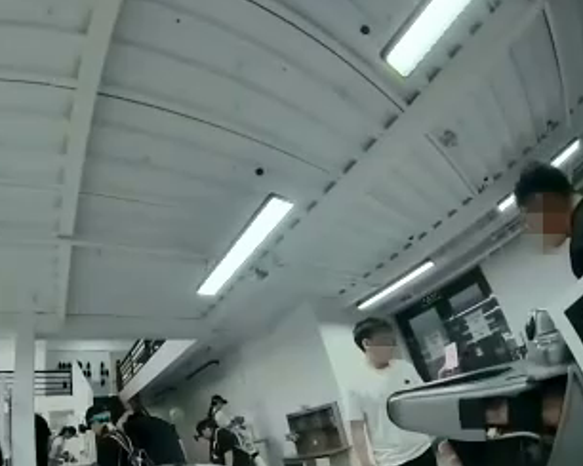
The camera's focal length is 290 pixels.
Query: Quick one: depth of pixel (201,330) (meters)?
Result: Roughly 3.89 meters.
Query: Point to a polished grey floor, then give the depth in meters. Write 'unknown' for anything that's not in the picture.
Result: unknown
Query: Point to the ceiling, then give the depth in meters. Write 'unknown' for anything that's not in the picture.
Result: (37,71), 1.10 meters
